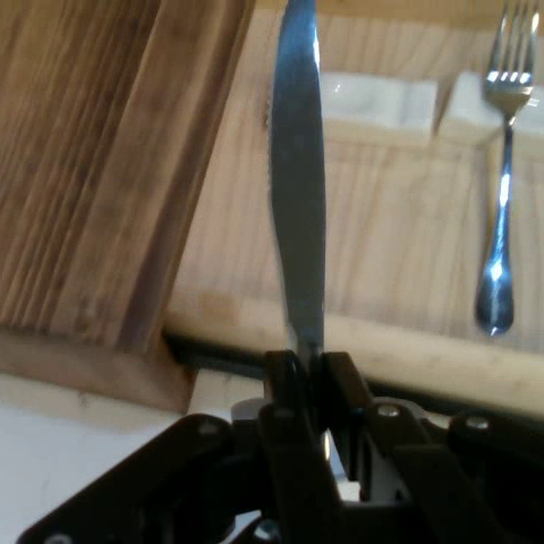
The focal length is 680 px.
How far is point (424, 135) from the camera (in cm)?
44.0
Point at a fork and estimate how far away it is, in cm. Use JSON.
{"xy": [509, 74], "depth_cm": 43.4}
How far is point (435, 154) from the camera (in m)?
0.450
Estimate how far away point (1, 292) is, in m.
0.334
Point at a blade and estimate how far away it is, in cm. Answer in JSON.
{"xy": [295, 129], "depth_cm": 16.6}
